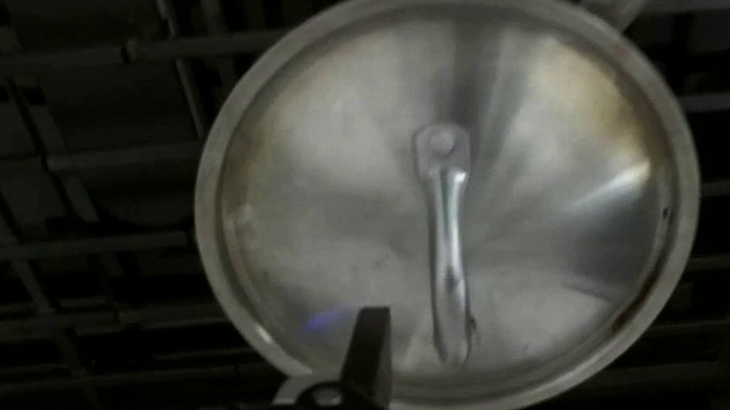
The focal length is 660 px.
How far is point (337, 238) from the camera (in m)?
0.254
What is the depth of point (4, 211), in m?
0.369
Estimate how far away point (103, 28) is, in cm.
33.3
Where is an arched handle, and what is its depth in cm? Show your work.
Location: (443, 140)
Edge pixels: (439, 125), (463, 363)
Size in pixels = √((463 − 439)² + (363 − 125)²) = 239 px
Real size ≈ 8.5 cm
Depth = focal length × real size / size in pixels = 660 × 8.5 / 239 = 23.5 cm
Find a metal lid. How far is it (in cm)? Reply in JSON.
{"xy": [466, 59], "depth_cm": 21.9}
